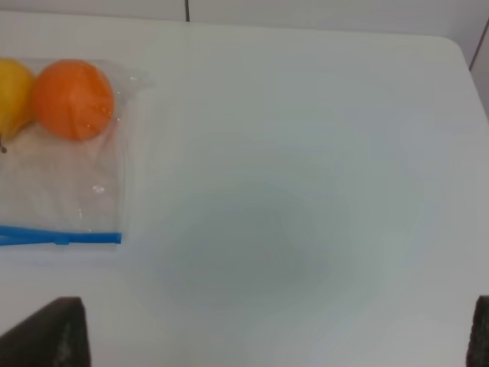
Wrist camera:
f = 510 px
Please say distance from gripper finger tip until the bag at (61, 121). [mm] A rough figure will do.
416

